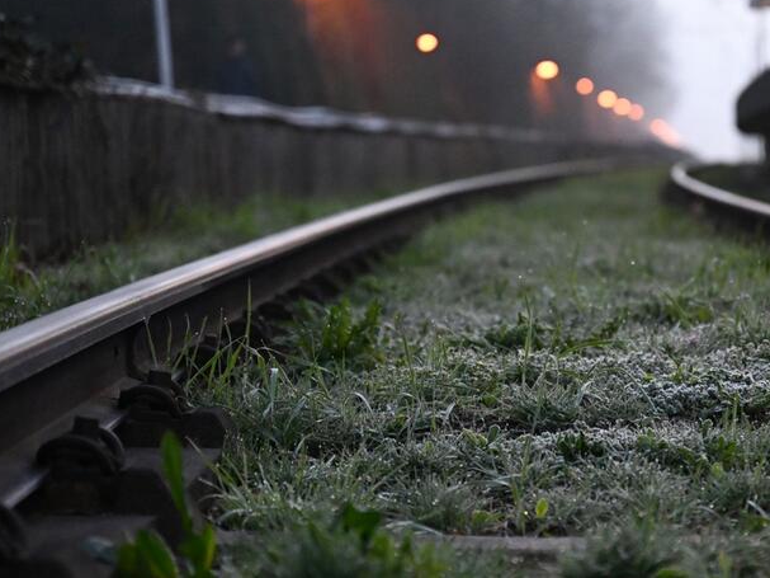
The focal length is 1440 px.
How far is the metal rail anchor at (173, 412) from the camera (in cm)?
338.3
